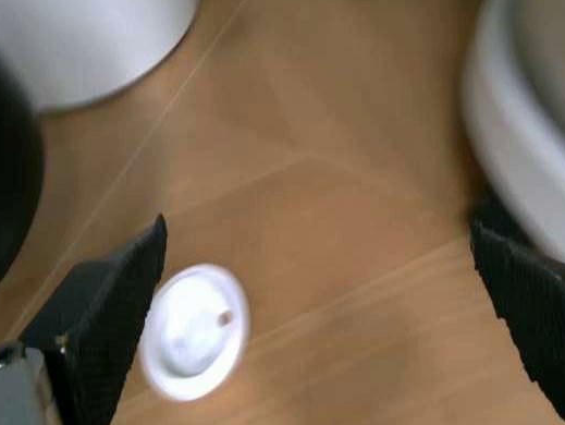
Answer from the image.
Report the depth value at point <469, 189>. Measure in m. 0.368
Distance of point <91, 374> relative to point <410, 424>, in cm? 26.5
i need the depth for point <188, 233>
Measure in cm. 38.0
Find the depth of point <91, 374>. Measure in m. 0.078
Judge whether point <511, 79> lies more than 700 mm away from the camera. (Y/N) N.
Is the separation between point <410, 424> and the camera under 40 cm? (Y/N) Y.
